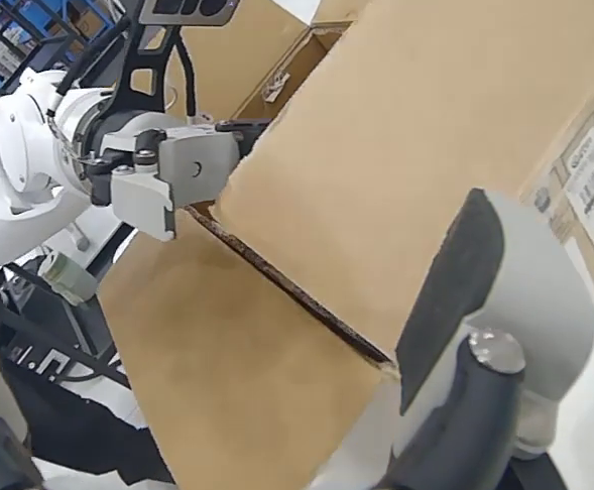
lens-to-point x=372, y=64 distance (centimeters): 26.5
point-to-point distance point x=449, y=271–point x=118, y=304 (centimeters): 37.0
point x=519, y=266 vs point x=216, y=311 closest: point x=519, y=266
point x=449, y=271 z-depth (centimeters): 10.1
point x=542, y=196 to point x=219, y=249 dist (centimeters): 22.2
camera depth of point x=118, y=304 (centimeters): 41.8
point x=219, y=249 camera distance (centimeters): 38.1
